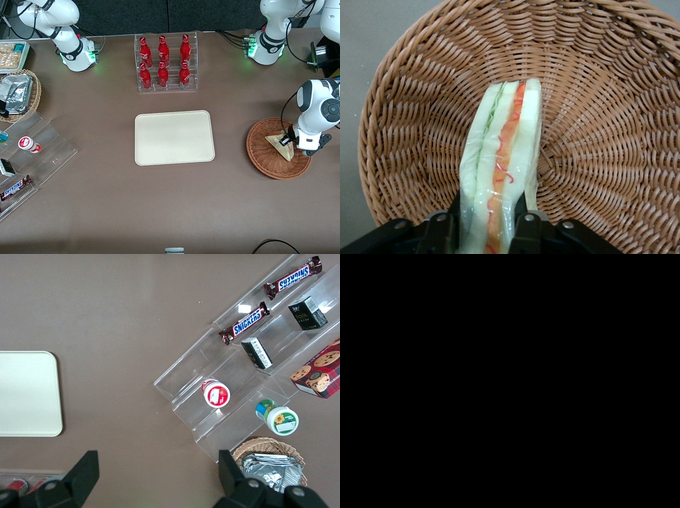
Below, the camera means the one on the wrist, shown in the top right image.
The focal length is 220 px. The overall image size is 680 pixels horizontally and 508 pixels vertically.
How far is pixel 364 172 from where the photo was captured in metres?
0.191

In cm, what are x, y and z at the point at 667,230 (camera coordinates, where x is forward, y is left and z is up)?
(19.0, -13.5, -8.9)

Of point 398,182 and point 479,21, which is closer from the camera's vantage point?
point 479,21

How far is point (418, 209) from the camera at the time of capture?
0.220 meters

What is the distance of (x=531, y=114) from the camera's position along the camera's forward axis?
164mm

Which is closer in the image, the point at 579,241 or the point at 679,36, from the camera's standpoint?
the point at 579,241

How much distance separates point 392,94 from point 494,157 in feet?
0.346

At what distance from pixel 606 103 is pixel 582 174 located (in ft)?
0.231

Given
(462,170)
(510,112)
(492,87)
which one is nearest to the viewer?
(462,170)

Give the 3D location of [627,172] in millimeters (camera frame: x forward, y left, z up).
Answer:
(210, -111, -43)

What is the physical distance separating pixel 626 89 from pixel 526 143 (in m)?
0.115

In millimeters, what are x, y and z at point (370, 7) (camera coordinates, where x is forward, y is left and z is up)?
(215, 135, 116)

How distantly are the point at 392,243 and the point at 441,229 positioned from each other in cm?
2.1

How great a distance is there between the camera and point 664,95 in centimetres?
17.7

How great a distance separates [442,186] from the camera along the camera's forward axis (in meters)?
0.231

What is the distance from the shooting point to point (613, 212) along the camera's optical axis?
22.0 centimetres

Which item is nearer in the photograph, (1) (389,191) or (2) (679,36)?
(2) (679,36)

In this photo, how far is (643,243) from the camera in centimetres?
20.2

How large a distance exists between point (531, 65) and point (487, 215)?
13.5 centimetres

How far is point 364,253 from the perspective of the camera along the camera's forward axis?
3.54 inches

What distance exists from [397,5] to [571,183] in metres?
0.240

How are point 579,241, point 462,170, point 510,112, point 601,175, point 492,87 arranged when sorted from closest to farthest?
point 579,241
point 462,170
point 510,112
point 492,87
point 601,175

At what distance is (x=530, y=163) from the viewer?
145 mm
